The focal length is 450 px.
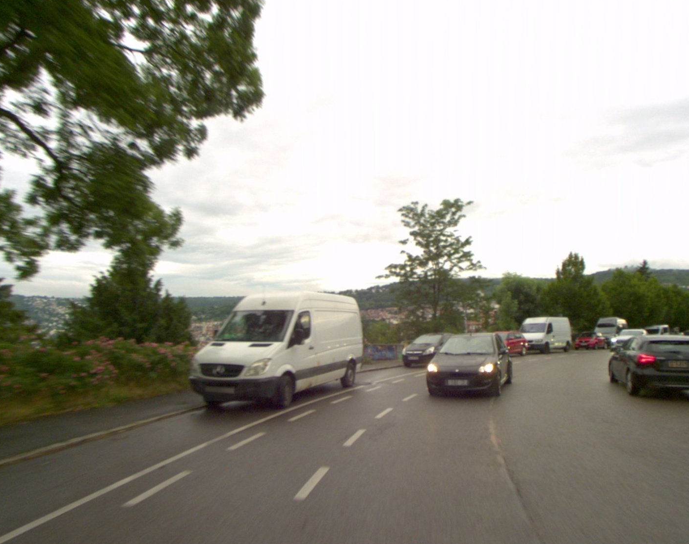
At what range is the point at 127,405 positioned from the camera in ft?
32.9

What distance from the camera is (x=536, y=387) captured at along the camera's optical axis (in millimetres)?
12289

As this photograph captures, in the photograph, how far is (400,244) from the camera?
1282 inches

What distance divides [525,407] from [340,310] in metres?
5.35

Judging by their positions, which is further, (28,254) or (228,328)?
(28,254)

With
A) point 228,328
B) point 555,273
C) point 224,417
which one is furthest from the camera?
point 555,273

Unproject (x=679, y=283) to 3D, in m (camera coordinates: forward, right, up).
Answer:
(69.93, 54.48, -1.90)

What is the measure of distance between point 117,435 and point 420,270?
28211mm

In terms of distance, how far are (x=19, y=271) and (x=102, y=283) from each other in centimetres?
691

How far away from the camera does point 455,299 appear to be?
33109 millimetres

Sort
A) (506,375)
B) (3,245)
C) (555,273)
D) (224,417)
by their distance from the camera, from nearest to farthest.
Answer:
1. (224,417)
2. (506,375)
3. (3,245)
4. (555,273)

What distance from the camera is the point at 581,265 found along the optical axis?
125 feet

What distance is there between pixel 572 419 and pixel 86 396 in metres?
9.65

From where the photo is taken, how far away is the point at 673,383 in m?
8.31

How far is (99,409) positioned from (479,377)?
8.36 m

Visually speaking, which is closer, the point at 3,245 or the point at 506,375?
the point at 506,375

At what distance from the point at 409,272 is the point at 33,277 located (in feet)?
75.2

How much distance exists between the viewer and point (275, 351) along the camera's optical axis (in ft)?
29.7

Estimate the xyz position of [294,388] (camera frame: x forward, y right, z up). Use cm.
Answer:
(950, -105, -254)

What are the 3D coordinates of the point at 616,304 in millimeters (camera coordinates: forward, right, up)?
(48060, 30364, -3672)

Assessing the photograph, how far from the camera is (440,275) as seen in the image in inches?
1186

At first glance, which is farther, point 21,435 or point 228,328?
point 228,328

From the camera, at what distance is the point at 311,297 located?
1085 centimetres
